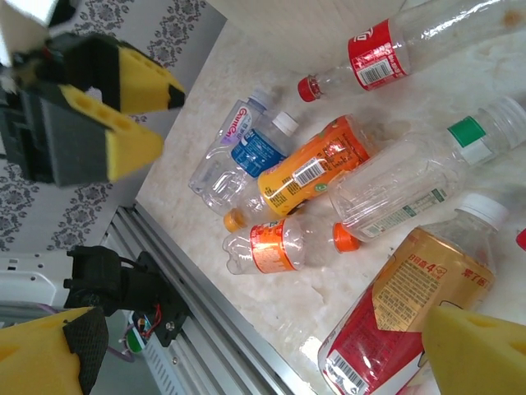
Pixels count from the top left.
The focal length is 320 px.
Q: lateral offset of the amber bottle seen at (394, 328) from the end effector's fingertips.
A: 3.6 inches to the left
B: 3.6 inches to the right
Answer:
B
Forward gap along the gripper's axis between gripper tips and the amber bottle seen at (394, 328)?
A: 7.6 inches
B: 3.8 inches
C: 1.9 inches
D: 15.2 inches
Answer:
B
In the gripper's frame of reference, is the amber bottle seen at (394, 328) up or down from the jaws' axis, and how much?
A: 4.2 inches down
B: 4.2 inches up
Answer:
A
